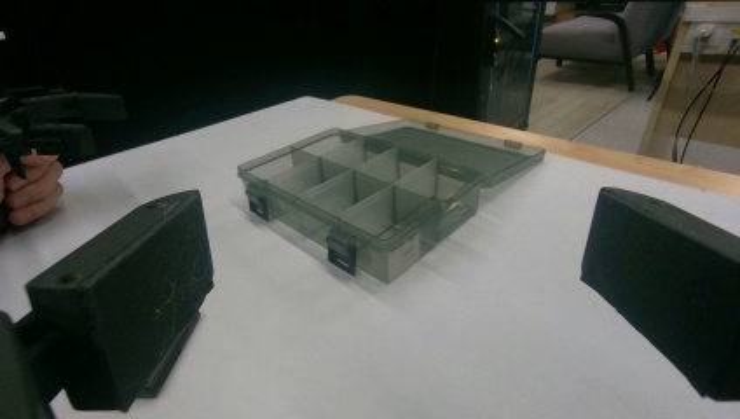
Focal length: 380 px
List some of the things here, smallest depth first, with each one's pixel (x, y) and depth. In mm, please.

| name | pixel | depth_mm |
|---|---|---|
| clear plastic compartment box | [377, 198] | 309 |
| gray armchair | [597, 37] | 2869 |

